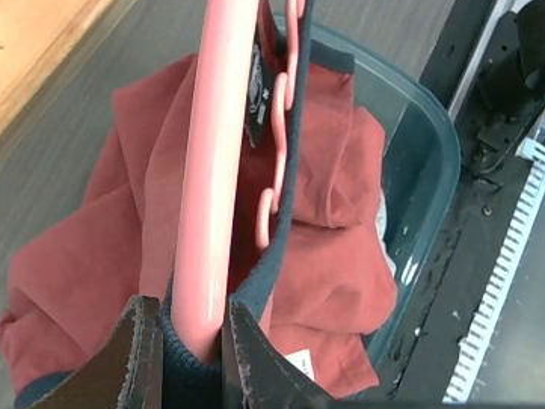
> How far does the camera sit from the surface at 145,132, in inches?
15.9 in
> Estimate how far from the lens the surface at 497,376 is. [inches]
23.2 in
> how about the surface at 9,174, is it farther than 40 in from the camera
no
